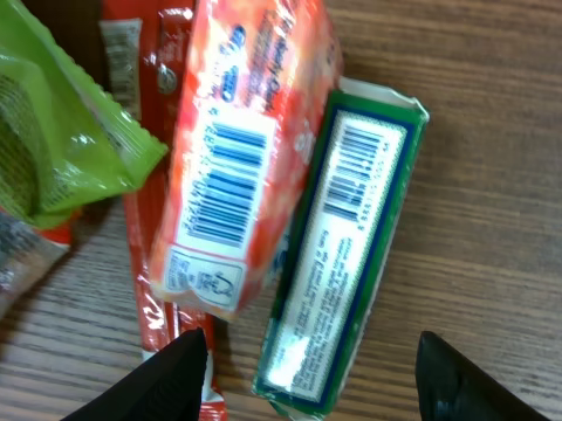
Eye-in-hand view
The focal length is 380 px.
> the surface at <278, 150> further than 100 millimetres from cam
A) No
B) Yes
A) No
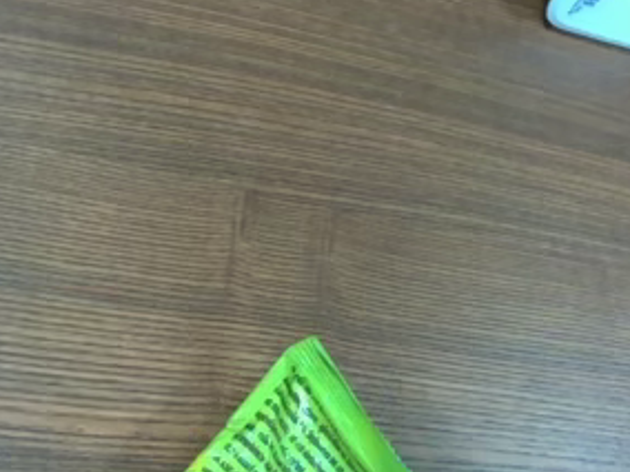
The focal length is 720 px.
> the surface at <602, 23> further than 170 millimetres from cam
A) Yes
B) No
A) Yes
